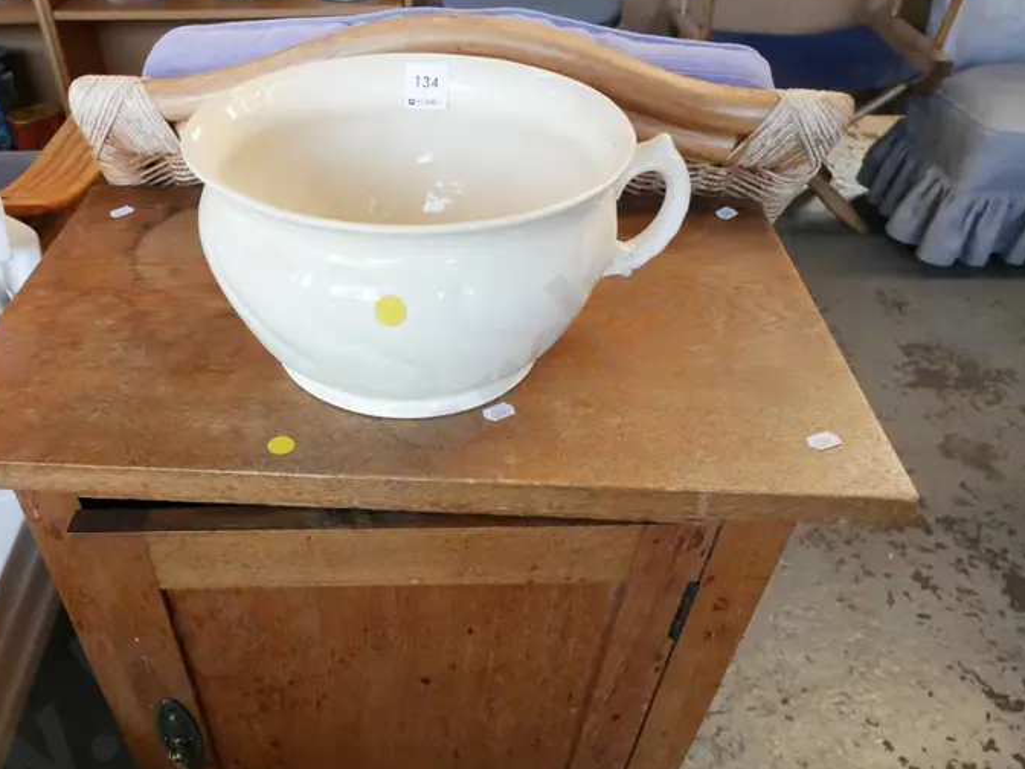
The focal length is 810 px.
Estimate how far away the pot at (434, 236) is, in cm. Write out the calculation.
Endpoints: (198, 214), (687, 214)
True span ≈ 29.4 cm
Apparent span = 687 - 198 = 489 px
Distance = focal length · true span / apparent span = 810 · 29.4 / 489 = 48.7 cm
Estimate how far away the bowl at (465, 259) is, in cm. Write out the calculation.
Endpoints: (196, 219), (685, 219)
True span ≈ 29.4 cm
Apparent span = 685 - 196 = 489 px
Distance = focal length · true span / apparent span = 810 · 29.4 / 489 = 48.7 cm
